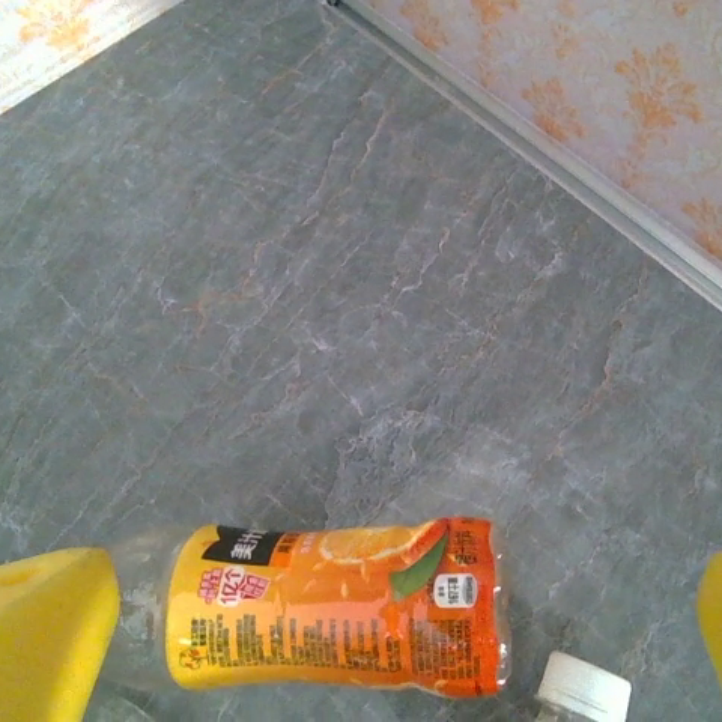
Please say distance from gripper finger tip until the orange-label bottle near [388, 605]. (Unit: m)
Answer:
0.124
